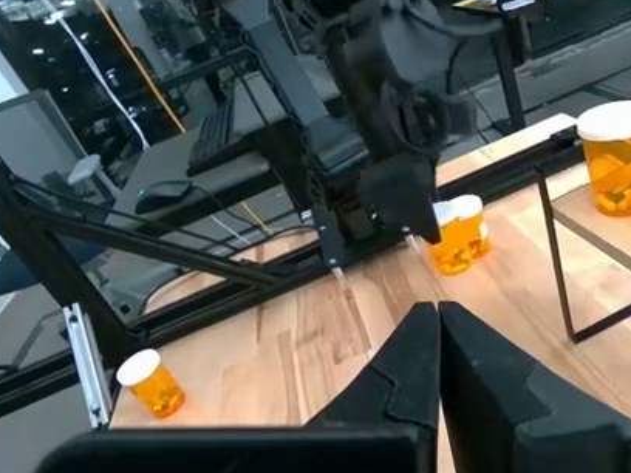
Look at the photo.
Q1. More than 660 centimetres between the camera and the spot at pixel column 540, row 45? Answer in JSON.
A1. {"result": false}

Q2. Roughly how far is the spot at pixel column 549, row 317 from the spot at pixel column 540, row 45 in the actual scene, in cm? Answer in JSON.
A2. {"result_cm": 351.1}

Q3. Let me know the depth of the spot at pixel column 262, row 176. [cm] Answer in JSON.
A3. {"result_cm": 103.9}

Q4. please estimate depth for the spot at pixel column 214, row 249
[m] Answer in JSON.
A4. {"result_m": 0.908}

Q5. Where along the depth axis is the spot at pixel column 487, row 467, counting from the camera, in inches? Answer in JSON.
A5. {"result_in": 2.6}

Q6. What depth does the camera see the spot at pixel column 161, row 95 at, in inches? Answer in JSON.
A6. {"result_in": 142.3}

